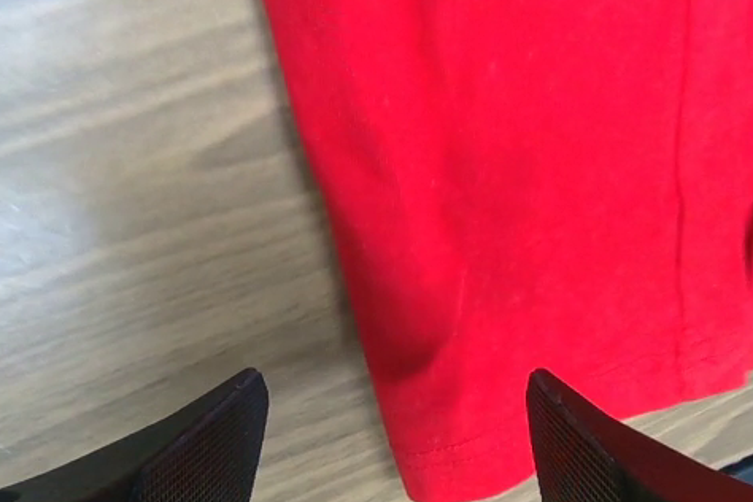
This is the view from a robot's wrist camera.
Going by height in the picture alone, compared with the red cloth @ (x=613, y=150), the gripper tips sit lower.
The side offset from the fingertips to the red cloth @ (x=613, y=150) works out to 57 millimeters right.
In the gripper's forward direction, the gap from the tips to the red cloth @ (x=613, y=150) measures 53 millimeters.
